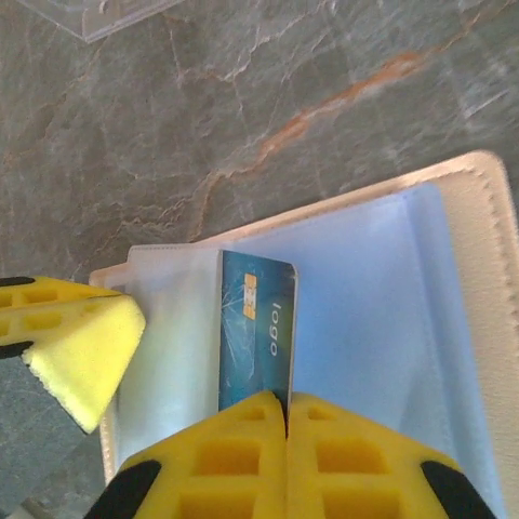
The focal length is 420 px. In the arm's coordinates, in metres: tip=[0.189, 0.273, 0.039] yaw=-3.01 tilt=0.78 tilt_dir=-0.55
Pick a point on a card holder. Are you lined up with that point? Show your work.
Card holder: at (502, 292)
Spot straight below the gripper: (335, 393)
Error right in the picture ≈ 0.038 m
Error up in the picture ≈ 0.027 m
Picture right, in the arm's axes = (cos(yaw), sin(yaw)) = (cos(-3.01), sin(-3.01)) = (-0.991, -0.131)
Picture up, in the arm's axes = (-sin(yaw), cos(yaw)) = (0.131, -0.991)
Move = error right · picture right + error up · picture up = 0.038 · (-0.991, -0.131) + 0.027 · (0.131, -0.991) = (-0.034, -0.032) m
Goal = tip + move = (0.189, 0.273) + (-0.034, -0.032) = (0.155, 0.241) m
Distance to move = √((-0.034)² + (-0.032)²) = 0.047 m
Lined up (within 0.02 m)? 0.047 ≥ 0.02, so no
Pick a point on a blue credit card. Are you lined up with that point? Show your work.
Blue credit card: at (254, 324)
Spot straight below the gripper: (335, 393)
Error right in the picture ≈ -0.016 m
Error up in the picture ≈ 0.018 m
Picture right, in the arm's axes = (cos(yaw), sin(yaw)) = (cos(-3.01), sin(-3.01)) = (-0.991, -0.131)
Picture up, in the arm's axes = (-sin(yaw), cos(yaw)) = (0.131, -0.991)
Move = error right · picture right + error up · picture up = -0.016 · (-0.991, -0.131) + 0.018 · (0.131, -0.991) = (0.018, -0.016) m
Goal = tip + move = (0.189, 0.273) + (0.018, -0.016) = (0.207, 0.257) m
Distance to move = √(0.018² + (-0.016)²) = 0.024 m
Lined up (within 0.02 m)? 0.024 ≥ 0.02, so no
